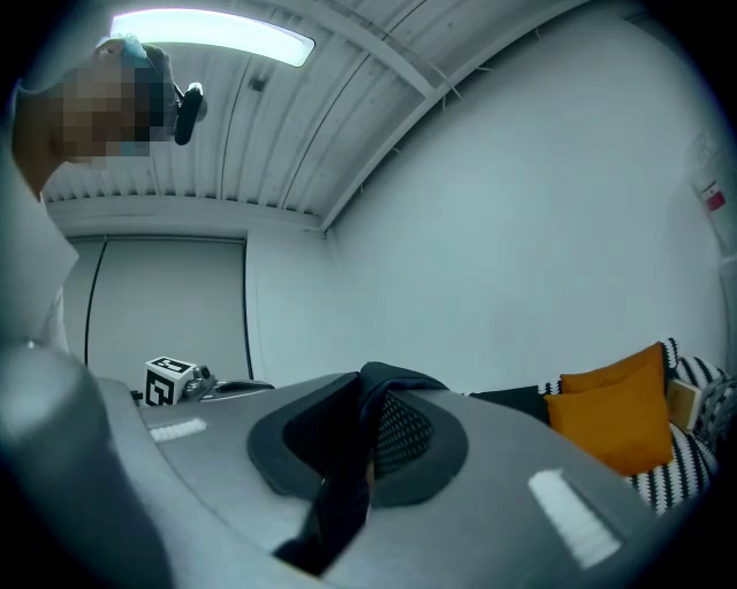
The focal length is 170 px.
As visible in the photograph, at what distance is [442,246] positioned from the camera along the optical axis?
135.0 cm

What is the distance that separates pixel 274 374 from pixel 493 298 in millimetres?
2156

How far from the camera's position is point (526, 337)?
0.86m

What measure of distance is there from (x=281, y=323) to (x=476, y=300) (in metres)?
1.95

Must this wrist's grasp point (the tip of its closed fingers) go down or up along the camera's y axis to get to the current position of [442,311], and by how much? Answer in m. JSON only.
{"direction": "down", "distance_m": 0.112}

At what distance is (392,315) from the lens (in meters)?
1.80

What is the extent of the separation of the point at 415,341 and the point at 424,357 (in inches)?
6.78

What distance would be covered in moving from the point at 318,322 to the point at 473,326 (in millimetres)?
1707

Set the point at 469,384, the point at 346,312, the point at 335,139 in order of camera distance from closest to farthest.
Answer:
the point at 469,384, the point at 335,139, the point at 346,312

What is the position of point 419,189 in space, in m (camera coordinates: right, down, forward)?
(0.501, -0.977, 1.488)

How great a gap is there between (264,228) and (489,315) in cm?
265.4

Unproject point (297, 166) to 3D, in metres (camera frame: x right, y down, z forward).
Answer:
(-0.822, -1.477, 1.714)

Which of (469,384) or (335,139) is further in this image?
(335,139)

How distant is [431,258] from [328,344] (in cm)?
155.3

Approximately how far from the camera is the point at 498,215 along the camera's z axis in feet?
3.25

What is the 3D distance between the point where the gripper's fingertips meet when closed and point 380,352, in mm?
1972

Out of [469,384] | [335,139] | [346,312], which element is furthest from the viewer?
[346,312]

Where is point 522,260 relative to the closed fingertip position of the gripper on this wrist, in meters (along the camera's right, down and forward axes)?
(1.002, -0.250, 0.786)

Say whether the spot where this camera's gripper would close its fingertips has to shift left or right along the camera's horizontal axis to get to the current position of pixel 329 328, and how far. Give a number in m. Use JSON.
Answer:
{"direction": "left", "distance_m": 0.475}

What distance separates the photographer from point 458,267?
124.8 cm

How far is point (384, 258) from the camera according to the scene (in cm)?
187.1

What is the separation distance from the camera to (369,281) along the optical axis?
205.5 cm

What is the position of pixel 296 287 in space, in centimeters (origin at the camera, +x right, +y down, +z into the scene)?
(-90.0, -5.3, 211.8)

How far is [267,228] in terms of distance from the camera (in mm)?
2088

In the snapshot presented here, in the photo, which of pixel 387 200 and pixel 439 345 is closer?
pixel 439 345

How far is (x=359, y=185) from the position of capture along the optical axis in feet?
6.73

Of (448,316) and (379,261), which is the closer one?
(448,316)
